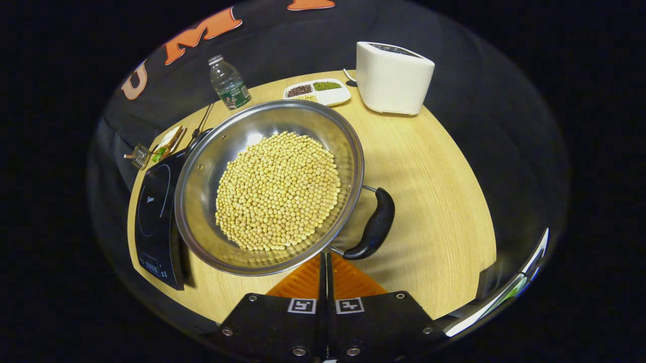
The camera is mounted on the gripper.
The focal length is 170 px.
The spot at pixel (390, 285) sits 144 millimetres from the camera.
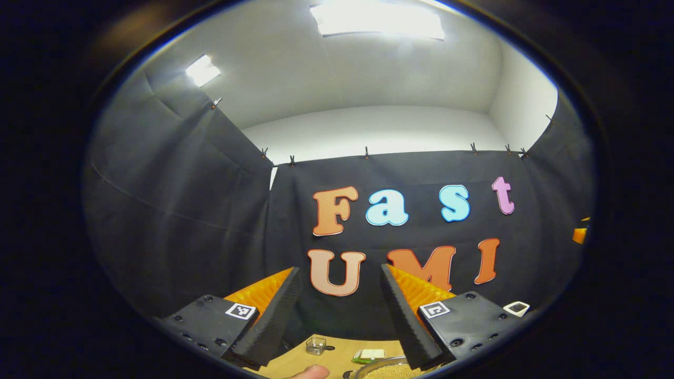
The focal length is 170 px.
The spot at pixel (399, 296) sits 78 millimetres from the camera.
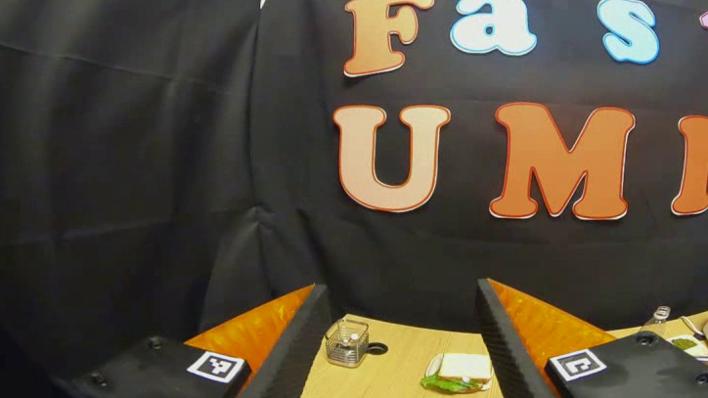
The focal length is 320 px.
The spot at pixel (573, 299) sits 571 millimetres from the camera.
